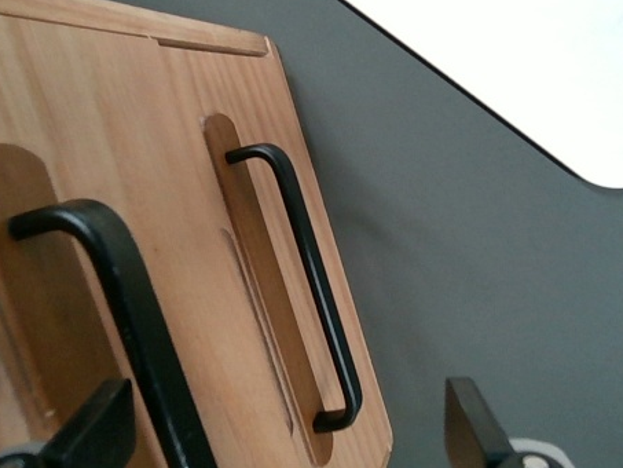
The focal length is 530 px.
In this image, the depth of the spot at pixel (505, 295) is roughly 0.388 m.
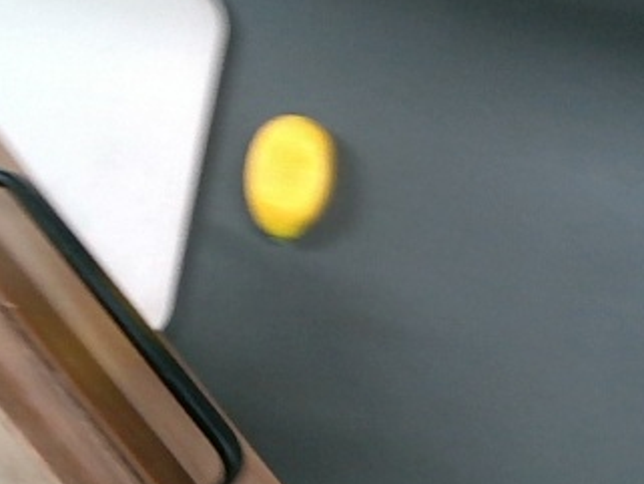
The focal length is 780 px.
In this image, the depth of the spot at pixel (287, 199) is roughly 0.532 m.
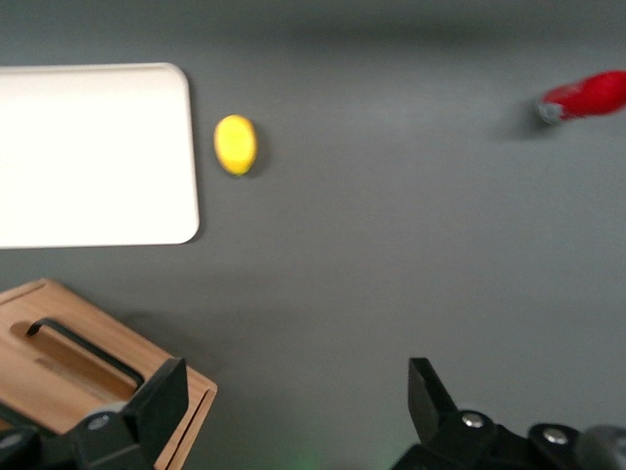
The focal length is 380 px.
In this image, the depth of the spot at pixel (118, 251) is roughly 0.610 m.
